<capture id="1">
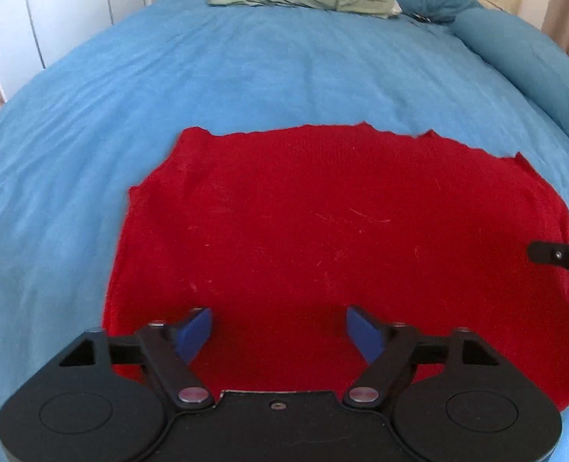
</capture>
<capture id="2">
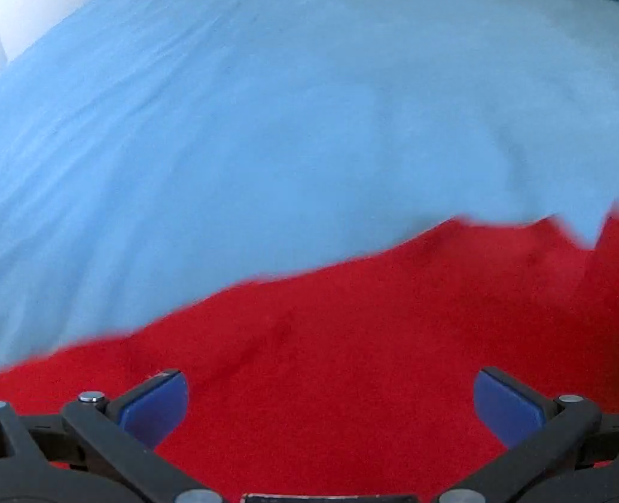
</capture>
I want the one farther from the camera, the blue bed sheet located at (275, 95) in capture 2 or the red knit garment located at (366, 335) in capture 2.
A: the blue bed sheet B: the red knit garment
A: the blue bed sheet
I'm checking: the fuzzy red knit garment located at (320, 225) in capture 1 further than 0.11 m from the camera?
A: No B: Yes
B: Yes
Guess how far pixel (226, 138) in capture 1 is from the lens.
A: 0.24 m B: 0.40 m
A: 0.24 m
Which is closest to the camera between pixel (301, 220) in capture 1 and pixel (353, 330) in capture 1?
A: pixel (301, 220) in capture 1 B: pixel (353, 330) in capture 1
B: pixel (353, 330) in capture 1
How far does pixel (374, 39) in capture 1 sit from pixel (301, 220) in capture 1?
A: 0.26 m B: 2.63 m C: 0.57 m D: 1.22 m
C: 0.57 m
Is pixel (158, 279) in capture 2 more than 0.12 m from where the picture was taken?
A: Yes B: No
A: Yes
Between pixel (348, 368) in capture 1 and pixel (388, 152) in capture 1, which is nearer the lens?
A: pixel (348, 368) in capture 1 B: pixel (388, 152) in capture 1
A: pixel (348, 368) in capture 1
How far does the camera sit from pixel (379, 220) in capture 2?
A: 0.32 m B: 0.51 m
A: 0.32 m
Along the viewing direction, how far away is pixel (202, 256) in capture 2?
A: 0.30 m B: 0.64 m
A: 0.30 m
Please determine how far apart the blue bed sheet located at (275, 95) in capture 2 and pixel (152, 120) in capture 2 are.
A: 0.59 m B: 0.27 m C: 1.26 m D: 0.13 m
D: 0.13 m
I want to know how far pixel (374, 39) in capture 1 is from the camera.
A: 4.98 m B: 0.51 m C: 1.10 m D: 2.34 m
B: 0.51 m
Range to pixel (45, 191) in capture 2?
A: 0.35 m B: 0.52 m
A: 0.35 m
